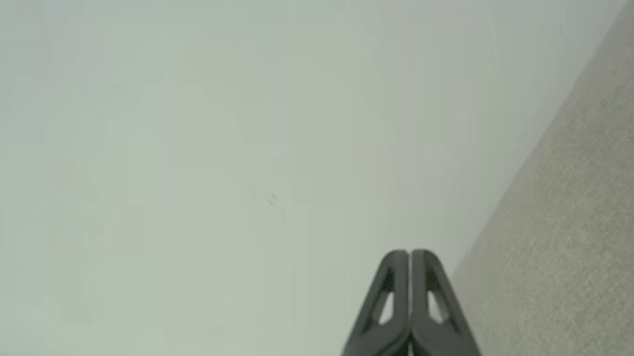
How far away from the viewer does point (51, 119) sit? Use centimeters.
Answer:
75.9 cm
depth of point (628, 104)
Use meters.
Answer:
0.269 m
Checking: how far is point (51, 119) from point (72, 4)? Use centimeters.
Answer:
17.9 cm
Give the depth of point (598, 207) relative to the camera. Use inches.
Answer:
10.2 in
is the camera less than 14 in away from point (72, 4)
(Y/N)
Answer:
N
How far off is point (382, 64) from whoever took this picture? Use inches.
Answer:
24.1 in
